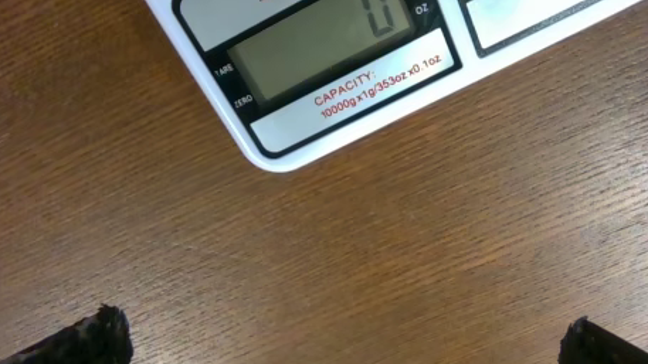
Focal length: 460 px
Seen from the camera, point (638, 289) lies at a depth of 18.0 centimetres.
The camera sees point (626, 38) at a depth of 14.9 centimetres.
In this photo, of point (436, 173) and point (275, 23), the more distant one is point (436, 173).
From where the picture was taken, point (305, 138) is about 14.7 centimetres away.
Going straight from point (501, 88) to point (626, 38) covers 4.5 centimetres.
In camera coordinates, point (484, 156) has a depth of 16.4 centimetres.
Measured from the camera, point (501, 88) is 15.6 centimetres away.
